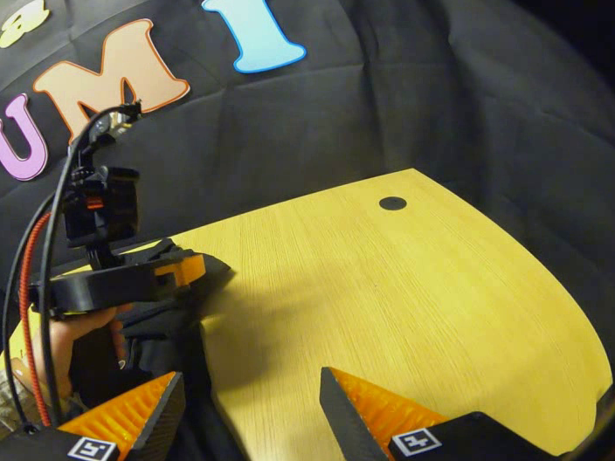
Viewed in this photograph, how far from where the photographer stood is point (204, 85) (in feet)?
1.820

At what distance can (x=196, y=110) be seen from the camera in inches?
22.84

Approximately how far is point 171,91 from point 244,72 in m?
0.171

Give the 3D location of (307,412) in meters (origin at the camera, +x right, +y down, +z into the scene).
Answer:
(0.010, 0.196, 0.228)

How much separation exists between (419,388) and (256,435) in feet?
0.564

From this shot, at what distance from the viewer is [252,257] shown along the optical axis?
48.7 centimetres

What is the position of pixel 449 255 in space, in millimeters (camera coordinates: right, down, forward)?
(218, 32, 400)

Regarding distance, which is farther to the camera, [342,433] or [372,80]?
[372,80]

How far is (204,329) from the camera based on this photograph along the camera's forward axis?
0.349 metres

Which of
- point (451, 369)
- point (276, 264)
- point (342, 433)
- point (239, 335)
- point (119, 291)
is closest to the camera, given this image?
point (342, 433)

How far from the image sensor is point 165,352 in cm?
30.8

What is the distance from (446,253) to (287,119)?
1.506 ft

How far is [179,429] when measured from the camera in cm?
20.4

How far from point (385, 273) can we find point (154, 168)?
586 millimetres

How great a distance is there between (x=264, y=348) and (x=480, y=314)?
0.272m

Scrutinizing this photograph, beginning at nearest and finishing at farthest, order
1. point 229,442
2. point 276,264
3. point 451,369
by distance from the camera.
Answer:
point 229,442 → point 451,369 → point 276,264

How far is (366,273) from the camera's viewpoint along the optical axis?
1.306 feet

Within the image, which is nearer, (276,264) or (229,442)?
(229,442)

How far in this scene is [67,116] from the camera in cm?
49.6

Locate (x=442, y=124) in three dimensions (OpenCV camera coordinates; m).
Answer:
(0.371, -0.330, 0.664)

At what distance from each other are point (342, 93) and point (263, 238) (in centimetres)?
42.5

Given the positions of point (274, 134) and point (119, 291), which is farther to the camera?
point (274, 134)

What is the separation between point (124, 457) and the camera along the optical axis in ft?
0.155
